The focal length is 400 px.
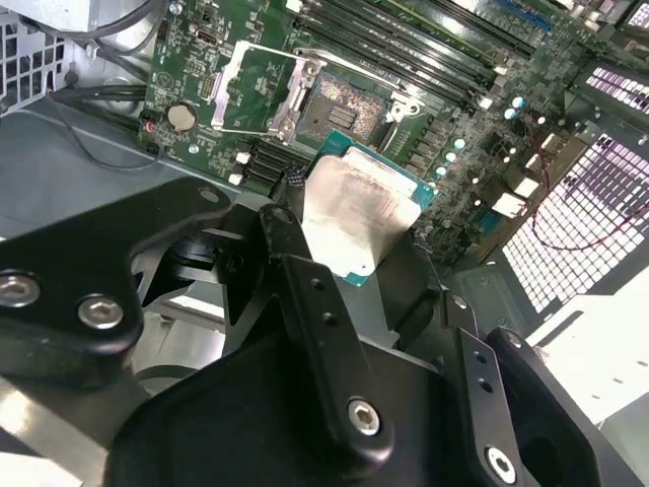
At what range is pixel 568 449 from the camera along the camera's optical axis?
0.084 m

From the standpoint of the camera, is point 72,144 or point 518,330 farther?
point 72,144

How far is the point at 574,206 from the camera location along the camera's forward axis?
0.910 feet

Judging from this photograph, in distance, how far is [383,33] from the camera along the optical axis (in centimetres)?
27.4

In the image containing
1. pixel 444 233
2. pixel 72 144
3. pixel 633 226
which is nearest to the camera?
pixel 633 226

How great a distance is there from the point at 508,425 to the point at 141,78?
332 millimetres

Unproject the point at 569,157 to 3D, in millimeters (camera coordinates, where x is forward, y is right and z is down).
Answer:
(294, 182, -62)

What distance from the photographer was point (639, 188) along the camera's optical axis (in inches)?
9.28

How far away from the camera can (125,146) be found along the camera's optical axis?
0.322 m

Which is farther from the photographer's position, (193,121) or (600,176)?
(193,121)

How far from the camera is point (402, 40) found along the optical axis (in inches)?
10.88

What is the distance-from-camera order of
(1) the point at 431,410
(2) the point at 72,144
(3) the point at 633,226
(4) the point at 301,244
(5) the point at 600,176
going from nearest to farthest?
(1) the point at 431,410
(4) the point at 301,244
(3) the point at 633,226
(5) the point at 600,176
(2) the point at 72,144

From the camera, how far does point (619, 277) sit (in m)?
0.226

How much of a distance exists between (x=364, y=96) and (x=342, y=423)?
27.6 centimetres

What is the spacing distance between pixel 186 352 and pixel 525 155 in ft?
1.146

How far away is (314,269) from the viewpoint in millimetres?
92

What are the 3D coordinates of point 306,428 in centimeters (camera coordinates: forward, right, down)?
(6.3, -0.2, 3.0)

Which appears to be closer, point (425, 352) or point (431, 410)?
point (431, 410)

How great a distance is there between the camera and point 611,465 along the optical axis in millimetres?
80

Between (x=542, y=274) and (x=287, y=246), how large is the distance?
0.248m

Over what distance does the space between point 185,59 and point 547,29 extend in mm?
253

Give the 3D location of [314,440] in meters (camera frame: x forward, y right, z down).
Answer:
(0.061, -0.001, 0.030)
